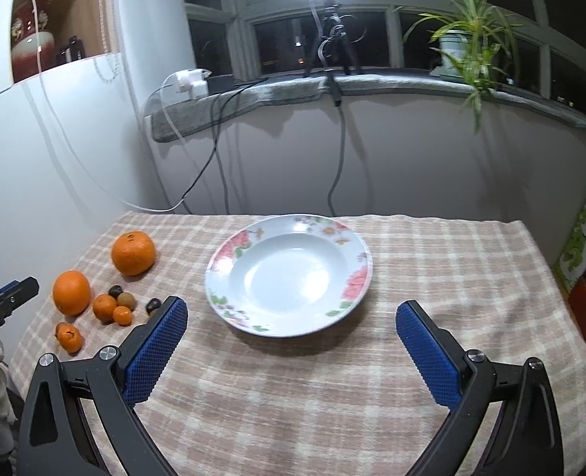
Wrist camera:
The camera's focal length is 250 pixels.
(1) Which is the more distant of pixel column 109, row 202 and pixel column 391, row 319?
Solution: I think pixel column 109, row 202.
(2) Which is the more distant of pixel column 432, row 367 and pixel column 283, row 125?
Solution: I think pixel column 283, row 125.
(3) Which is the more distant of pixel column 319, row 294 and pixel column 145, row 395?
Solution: I think pixel column 319, row 294.
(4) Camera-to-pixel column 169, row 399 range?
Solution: It's 0.182 m away.
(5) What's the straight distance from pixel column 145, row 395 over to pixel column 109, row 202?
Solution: Roughly 0.574 m in a straight line.
